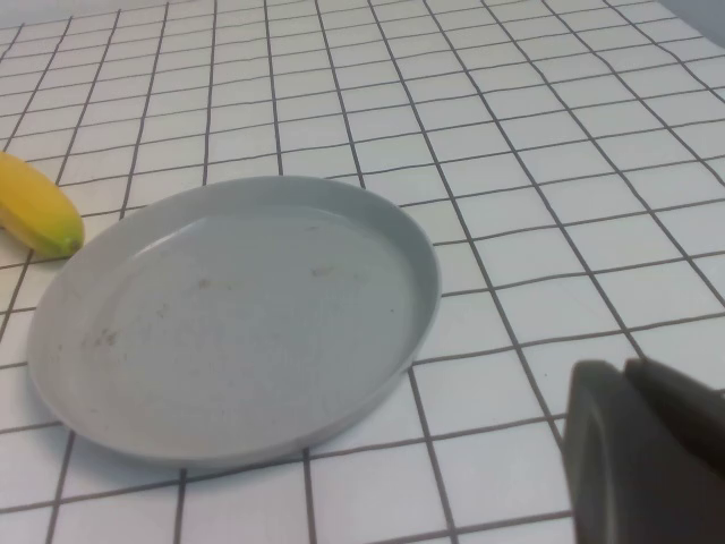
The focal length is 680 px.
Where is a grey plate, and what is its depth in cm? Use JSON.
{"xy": [239, 312], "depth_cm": 34.2}
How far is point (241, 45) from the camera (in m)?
0.609
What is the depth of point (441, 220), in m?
0.390
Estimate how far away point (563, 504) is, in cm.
7.2
